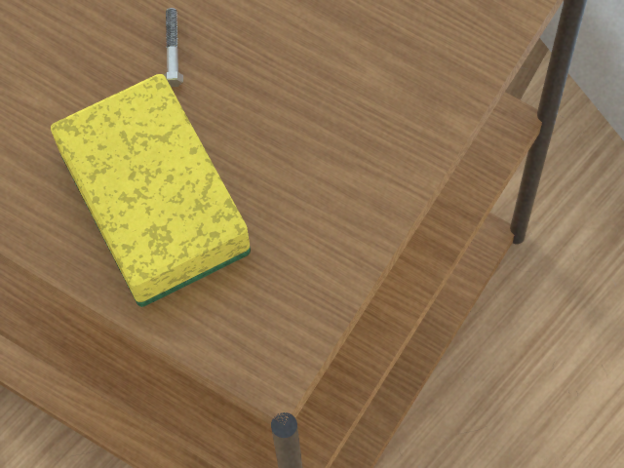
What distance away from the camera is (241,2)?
89.0 centimetres

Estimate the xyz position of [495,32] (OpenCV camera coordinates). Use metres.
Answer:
(0.095, -0.104, 0.880)

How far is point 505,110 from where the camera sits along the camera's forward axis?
3.557ft

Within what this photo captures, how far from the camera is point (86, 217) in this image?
84.8 cm

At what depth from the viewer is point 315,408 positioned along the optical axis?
101.7cm

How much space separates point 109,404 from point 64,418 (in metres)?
0.034

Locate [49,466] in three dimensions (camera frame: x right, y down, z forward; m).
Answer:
(-0.190, 0.168, 1.230)

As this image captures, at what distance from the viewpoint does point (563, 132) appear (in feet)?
4.316

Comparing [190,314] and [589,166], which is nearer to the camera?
[190,314]

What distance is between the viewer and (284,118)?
0.865 metres

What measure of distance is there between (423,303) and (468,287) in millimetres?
220

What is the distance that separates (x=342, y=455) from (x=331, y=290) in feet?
1.314

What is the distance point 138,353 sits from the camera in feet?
3.385

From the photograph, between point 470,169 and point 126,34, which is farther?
point 470,169

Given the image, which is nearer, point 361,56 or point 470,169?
point 361,56

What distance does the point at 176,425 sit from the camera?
1.015 m

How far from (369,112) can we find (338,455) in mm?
409
